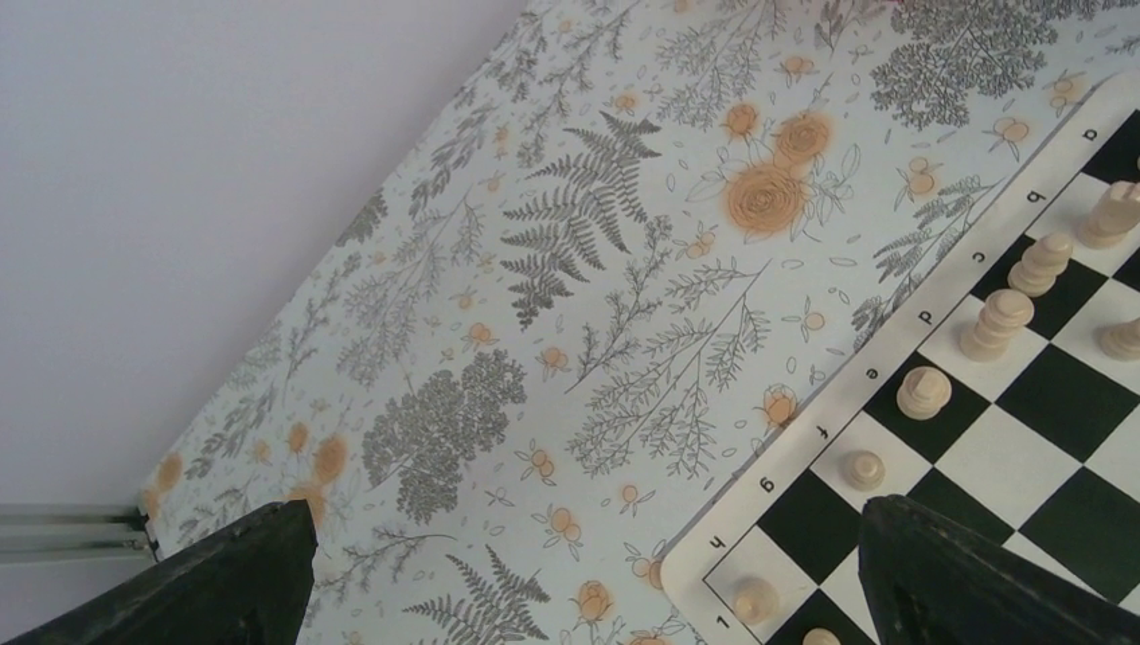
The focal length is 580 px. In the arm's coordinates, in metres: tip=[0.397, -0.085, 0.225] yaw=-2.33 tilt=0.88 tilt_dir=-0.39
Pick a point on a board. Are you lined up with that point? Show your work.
Board: at (1019, 464)
Going straight down, the gripper lands at: (765, 536)
Offset right in the picture ≈ 0.108 m
Offset up in the picture ≈ 0.028 m
Picture right, in the arm's axes = (cos(yaw), sin(yaw)) = (cos(-2.33), sin(-2.33)) = (-0.688, -0.725)
Picture up, in the arm's axes = (-sin(yaw), cos(yaw)) = (0.725, -0.688)
Move = offset right × picture right + offset up × picture up = 0.108 × (-0.688, -0.725) + 0.028 × (0.725, -0.688) = (-0.054, -0.098) m
Goal = tip + move = (0.397, -0.085) + (-0.054, -0.098) = (0.343, -0.183) m
Distance to move = √((-0.054)² + (-0.098)²) = 0.112 m
Lined up (within 0.02 m)? 0.112 ≥ 0.02, so no
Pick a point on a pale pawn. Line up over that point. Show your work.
Pale pawn: at (1042, 265)
Going straight down, the gripper lands at: (765, 536)
Offset right in the picture ≈ 0.126 m
Offset up in the picture ≈ 0.103 m
Picture right, in the arm's axes = (cos(yaw), sin(yaw)) = (cos(-2.33), sin(-2.33)) = (-0.688, -0.725)
Picture up, in the arm's axes = (-sin(yaw), cos(yaw)) = (0.725, -0.688)
Move = offset right × picture right + offset up × picture up = 0.126 × (-0.688, -0.725) + 0.103 × (0.725, -0.688) = (-0.012, -0.162) m
Goal = tip + move = (0.397, -0.085) + (-0.012, -0.162) = (0.385, -0.247) m
Distance to move = √((-0.012)² + (-0.162)²) = 0.162 m
Already lined up (within 0.02 m)? 0.162 ≥ 0.02, so no
